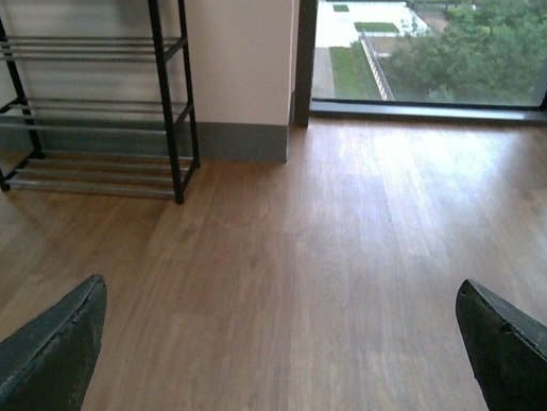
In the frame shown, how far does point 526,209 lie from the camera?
1.06 meters

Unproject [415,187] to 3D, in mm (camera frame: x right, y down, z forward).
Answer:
(372, -48, 1131)

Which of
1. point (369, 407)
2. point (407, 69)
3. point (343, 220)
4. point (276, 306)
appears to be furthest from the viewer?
point (407, 69)

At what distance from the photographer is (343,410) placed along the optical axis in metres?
0.62

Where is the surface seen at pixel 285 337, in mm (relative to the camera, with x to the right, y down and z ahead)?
(19, 223, 724)

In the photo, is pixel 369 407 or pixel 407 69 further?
pixel 407 69

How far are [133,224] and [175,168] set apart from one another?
0.16 meters

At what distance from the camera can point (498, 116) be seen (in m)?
1.43

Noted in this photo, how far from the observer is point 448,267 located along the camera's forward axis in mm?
884

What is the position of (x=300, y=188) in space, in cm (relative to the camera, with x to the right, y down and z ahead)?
(6.8, -4.5, 111.1)

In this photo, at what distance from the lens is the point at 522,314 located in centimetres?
8.7

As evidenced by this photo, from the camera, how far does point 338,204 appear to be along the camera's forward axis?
106.1cm

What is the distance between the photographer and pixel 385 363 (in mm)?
690

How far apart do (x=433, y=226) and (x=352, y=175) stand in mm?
262

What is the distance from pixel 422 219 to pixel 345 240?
0.694 feet

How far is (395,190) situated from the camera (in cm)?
111.6

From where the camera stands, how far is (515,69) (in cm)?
136.4

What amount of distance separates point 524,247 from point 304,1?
0.81 meters

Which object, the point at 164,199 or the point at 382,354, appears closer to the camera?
the point at 382,354

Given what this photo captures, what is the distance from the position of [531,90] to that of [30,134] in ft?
5.08

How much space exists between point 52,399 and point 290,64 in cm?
102.3

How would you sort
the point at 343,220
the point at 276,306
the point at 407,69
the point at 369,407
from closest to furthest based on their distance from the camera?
the point at 369,407 → the point at 276,306 → the point at 343,220 → the point at 407,69
